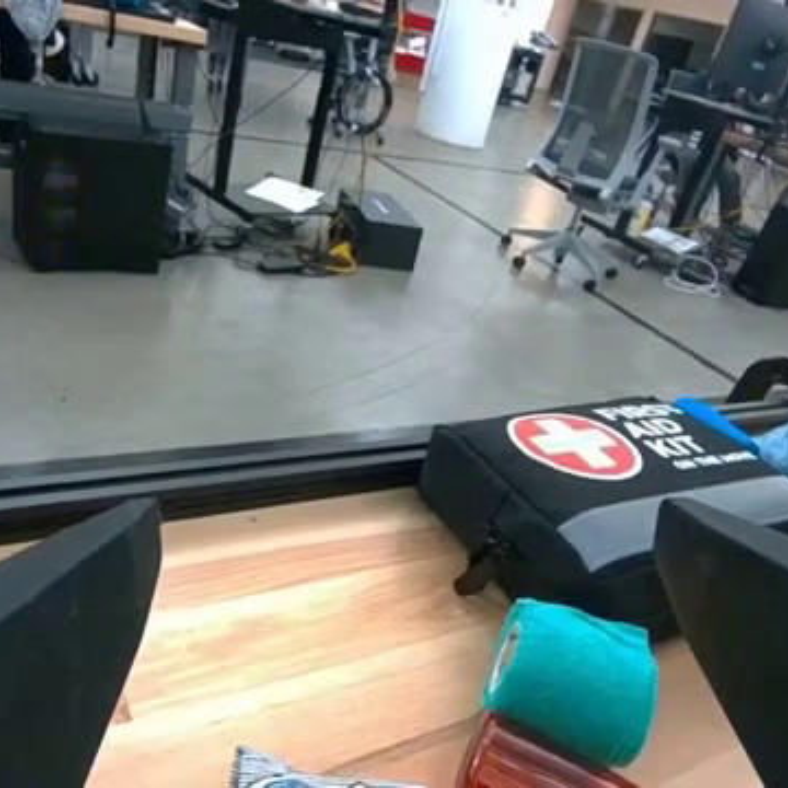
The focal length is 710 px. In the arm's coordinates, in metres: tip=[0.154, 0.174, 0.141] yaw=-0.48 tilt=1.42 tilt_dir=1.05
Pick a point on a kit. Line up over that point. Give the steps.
Kit: at (585, 493)
Spot straight below the gripper: below the picture
Gap right in the picture ≈ 0.116 m
Gap up in the picture ≈ 0.169 m
Picture right, in the arm's axes = (cos(yaw), sin(yaw)) = (cos(-0.48), sin(-0.48)) = (0.887, -0.462)
Picture up, in the arm's axes = (-sin(yaw), cos(yaw)) = (0.462, 0.887)
Move = gap right × picture right + gap up × picture up = 0.116 × (0.887, -0.462) + 0.169 × (0.462, 0.887) = (0.181, 0.096) m
New position = tip + move = (0.154, 0.174) + (0.181, 0.096) = (0.335, 0.270) m
Distance to move = √(0.181² + 0.096²) = 0.205 m
Lined up to begin with (within 0.02 m)? 0.205 ≥ 0.02, so no
